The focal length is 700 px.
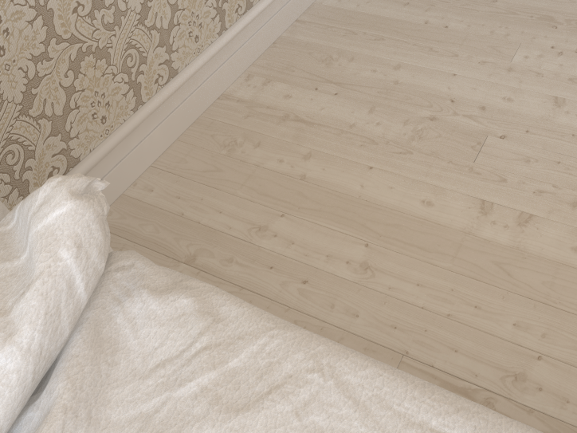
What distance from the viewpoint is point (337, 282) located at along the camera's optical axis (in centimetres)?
144

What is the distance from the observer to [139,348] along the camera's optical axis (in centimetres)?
77

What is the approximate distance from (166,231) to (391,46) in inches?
36.1

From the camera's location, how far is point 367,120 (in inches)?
71.1

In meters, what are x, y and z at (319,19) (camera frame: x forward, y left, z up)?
(2.19, -0.10, 0.62)

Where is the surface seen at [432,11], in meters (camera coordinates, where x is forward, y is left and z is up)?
(2.17, -0.45, 0.64)

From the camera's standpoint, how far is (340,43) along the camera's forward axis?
2077 millimetres

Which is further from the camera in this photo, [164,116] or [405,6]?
[405,6]

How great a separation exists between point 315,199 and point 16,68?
0.71 m

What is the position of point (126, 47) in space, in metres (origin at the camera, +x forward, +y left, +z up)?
(1.53, 0.36, 0.38)

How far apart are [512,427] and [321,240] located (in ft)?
2.78

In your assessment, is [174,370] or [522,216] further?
[522,216]

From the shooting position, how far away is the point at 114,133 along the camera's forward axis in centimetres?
158

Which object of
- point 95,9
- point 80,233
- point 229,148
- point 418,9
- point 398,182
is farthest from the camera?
point 418,9

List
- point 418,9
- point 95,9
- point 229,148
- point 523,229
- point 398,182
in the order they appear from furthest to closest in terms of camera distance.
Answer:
1. point 418,9
2. point 229,148
3. point 398,182
4. point 523,229
5. point 95,9

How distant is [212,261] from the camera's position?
4.93ft

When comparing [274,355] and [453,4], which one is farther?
[453,4]

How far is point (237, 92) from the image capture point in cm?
193

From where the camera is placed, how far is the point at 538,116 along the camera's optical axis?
69.8 inches

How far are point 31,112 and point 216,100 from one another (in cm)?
66

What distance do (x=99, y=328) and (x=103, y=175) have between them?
0.88m

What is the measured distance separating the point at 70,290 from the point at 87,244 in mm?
50

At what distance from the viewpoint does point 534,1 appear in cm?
218
